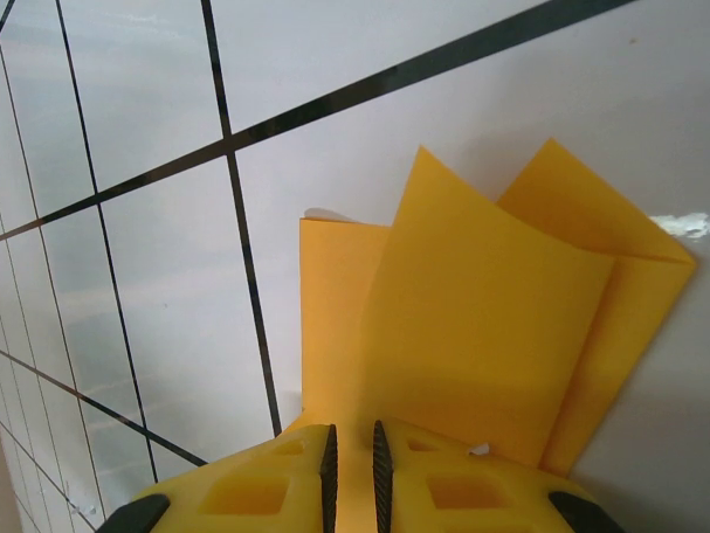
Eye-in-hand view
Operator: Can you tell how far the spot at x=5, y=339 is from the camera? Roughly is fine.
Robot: Approx. 40 centimetres.
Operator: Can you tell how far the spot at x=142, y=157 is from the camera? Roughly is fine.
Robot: Approx. 15 centimetres.
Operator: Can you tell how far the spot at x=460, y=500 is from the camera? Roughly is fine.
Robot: Approx. 7 centimetres.
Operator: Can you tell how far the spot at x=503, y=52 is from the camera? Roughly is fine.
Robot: Approx. 7 centimetres.
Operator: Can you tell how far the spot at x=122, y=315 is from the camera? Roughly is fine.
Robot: Approx. 19 centimetres.
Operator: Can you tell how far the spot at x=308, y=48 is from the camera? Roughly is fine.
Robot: Approx. 9 centimetres.
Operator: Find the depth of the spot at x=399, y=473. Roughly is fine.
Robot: Approx. 7 centimetres.
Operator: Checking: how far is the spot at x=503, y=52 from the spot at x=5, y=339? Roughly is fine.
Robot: Approx. 48 centimetres.
